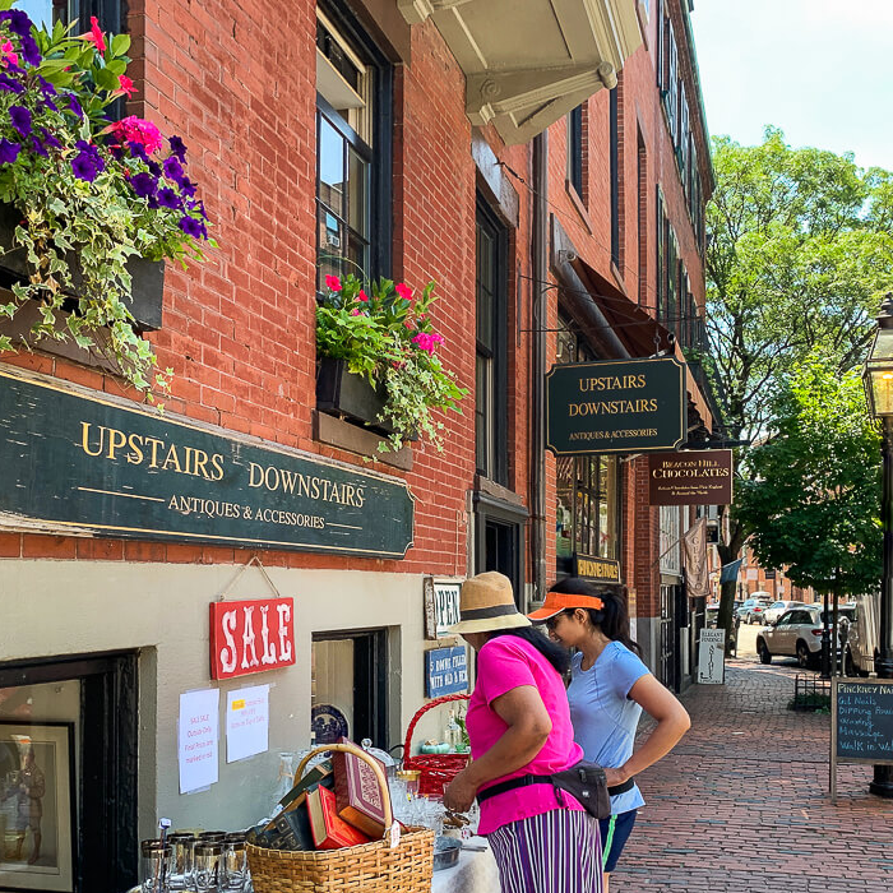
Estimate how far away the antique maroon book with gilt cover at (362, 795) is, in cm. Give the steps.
Opposite edges: (367, 752), (374, 839)
Physical span ≈ 27.8 cm
Apparent span = √((374 − 367)² + (839 − 752)²) = 87 px
Focal length ≈ 1130 px
Depth = focal length × physical span / apparent span = 1130 × 27.8 / 87 = 361.1 cm
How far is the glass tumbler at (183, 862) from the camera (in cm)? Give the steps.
Opposite edges: (182, 833), (181, 890)
Physical span ≈ 18.2 cm
Apparent span = √((182 − 181)² + (890 − 833)²) = 57 px
Depth = focal length × physical span / apparent span = 1130 × 18.2 / 57 = 360.8 cm
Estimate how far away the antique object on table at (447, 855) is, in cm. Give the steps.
Opposite edges: (443, 835), (443, 870)
Physical span ≈ 13.2 cm
Apparent span = 870 − 835 = 35 px
Depth = focal length × physical span / apparent span = 1130 × 13.2 / 35 = 426.2 cm
